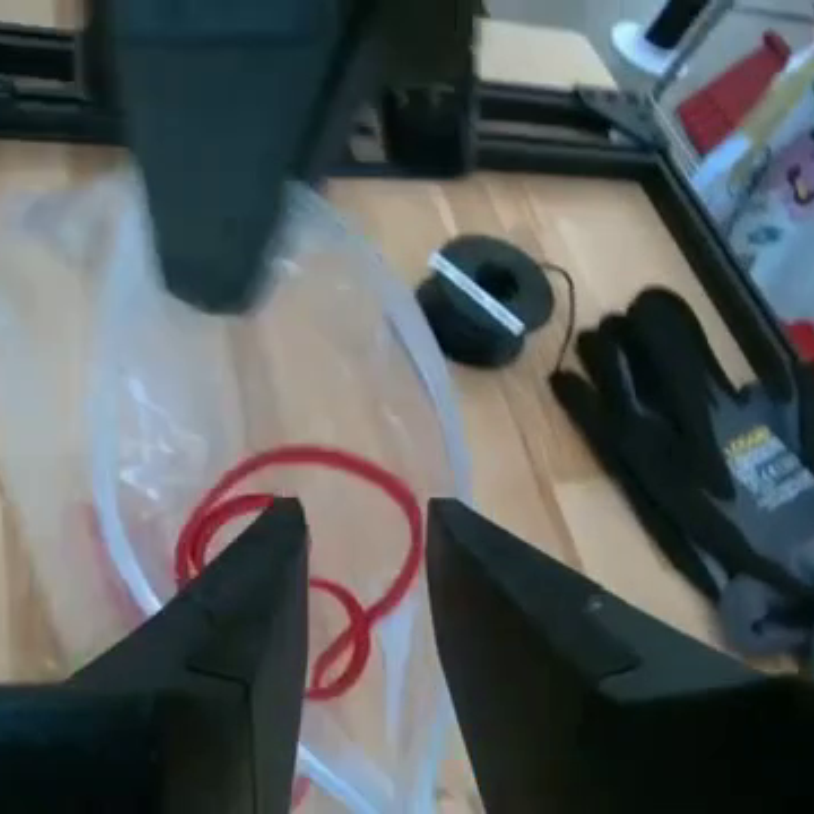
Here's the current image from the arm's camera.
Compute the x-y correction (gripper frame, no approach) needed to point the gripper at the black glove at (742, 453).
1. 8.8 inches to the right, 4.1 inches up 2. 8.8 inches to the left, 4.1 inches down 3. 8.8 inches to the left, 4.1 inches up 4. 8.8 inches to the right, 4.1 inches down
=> 4
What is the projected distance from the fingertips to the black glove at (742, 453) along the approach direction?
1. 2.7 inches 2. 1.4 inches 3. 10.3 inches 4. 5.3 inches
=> 3
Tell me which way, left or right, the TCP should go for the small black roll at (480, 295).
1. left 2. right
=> 2
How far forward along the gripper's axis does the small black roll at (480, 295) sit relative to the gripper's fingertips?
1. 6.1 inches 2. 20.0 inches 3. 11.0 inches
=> 3
